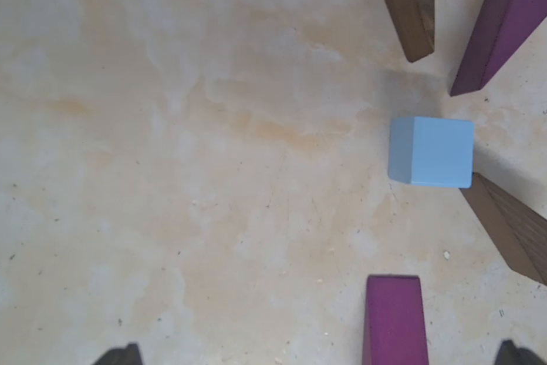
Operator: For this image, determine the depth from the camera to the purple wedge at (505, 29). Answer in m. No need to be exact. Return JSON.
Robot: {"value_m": 0.19}
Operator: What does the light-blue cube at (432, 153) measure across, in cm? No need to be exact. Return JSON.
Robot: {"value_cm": 4}
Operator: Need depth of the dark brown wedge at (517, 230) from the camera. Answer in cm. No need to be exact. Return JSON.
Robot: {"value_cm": 19}
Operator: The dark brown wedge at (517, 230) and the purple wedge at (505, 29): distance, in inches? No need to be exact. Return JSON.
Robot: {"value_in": 3}
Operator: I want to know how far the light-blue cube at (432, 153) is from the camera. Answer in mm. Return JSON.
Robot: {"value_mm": 179}
